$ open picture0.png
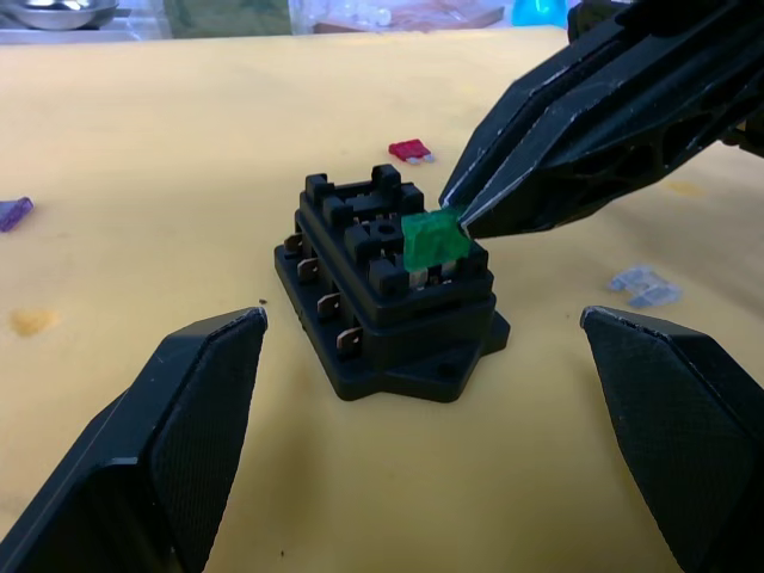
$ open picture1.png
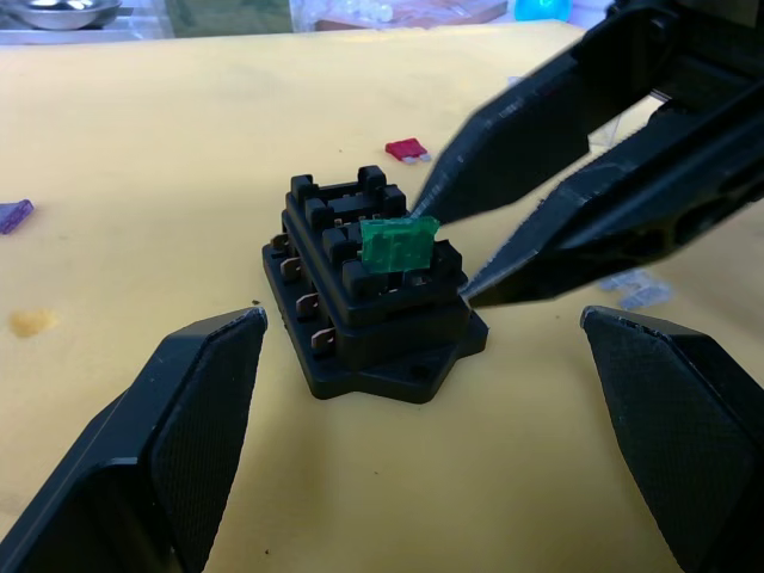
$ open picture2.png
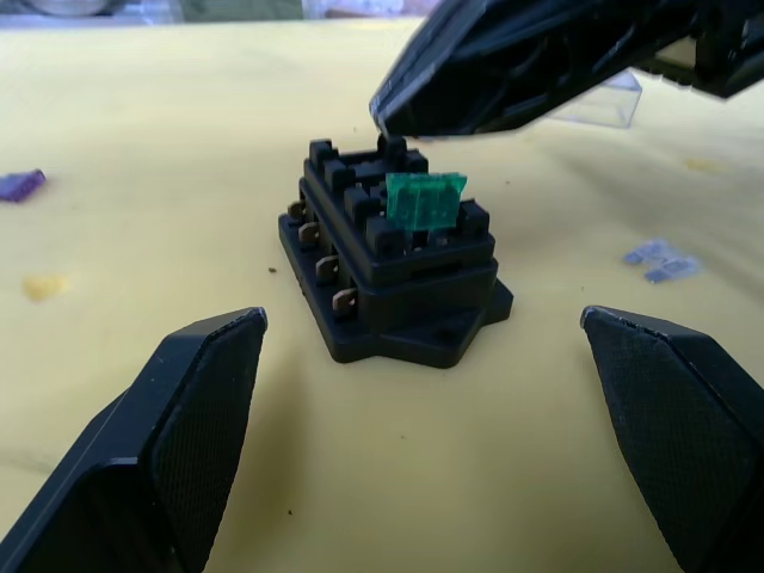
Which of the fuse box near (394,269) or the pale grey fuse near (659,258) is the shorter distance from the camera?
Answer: the fuse box
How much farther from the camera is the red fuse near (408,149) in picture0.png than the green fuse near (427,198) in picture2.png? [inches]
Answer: 5.2 inches
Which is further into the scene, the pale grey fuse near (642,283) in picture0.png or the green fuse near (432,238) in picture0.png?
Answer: the pale grey fuse
